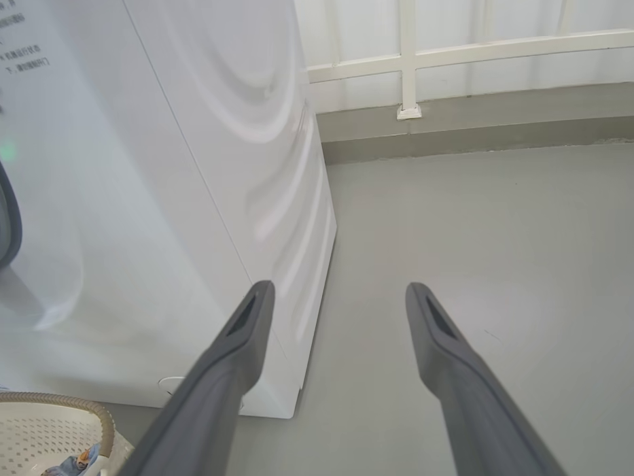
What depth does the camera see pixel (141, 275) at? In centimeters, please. About 25.8 cm.
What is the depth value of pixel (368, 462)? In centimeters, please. About 37.2 cm.
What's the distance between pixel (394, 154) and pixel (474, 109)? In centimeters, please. About 25.0 cm.
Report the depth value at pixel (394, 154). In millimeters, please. About 857 mm.
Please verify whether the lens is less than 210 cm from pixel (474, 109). Yep.
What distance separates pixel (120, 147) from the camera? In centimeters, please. About 18.2 cm.
